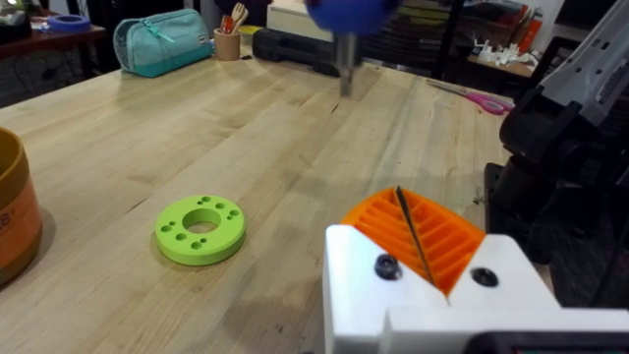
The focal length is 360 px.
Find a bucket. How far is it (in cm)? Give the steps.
Position in the image: (15, 212)
Edge pixels: (21, 143), (21, 272)
Span in the image = 272 - 143 = 129 px
Actual span ≈ 11.2 cm
Distance = focal length * actual span / span in the image = 360 * 11.2 / 129 = 31.3 cm
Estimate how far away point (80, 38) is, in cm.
132.3
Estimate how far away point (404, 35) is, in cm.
189.9
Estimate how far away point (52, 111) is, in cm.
53.5
